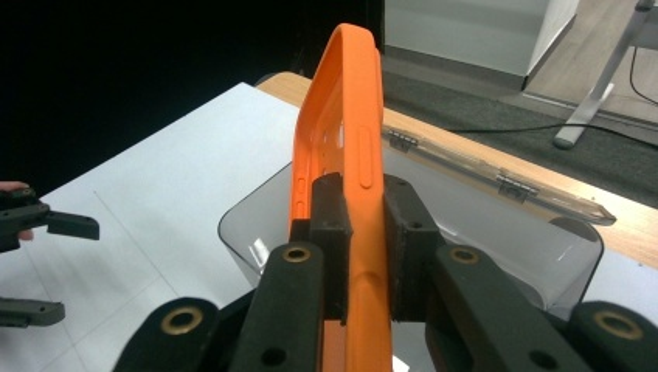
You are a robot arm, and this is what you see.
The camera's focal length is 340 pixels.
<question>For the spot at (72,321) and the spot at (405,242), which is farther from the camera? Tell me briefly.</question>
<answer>The spot at (72,321), I'd say.</answer>
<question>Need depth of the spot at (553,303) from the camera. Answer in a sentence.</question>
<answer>It's 28.9 cm away.</answer>
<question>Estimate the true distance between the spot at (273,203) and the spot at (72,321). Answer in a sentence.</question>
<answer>I get 23.5 cm.</answer>
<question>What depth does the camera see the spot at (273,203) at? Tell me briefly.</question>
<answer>About 30.8 cm from the camera.</answer>
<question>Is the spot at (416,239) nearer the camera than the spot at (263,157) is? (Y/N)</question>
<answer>Y</answer>
